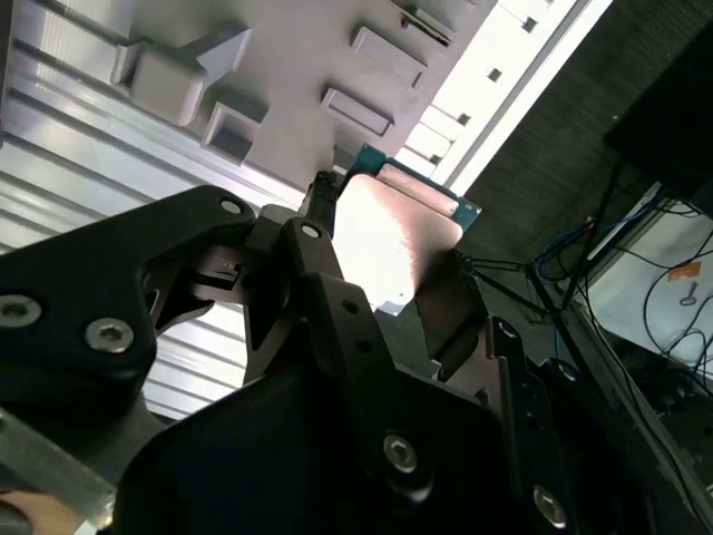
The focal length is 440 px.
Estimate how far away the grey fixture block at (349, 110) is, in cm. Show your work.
Real span ≈ 5.5 cm
Endpoints: (324, 96), (386, 132)
Span in pixels = √((386 - 324)² + (132 - 96)²) = 72 px
Depth = focal length × real span / span in pixels = 440 × 5.5 / 72 = 33.6 cm
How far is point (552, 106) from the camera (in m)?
1.16
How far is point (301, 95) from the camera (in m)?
0.34
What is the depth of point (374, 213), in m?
0.14
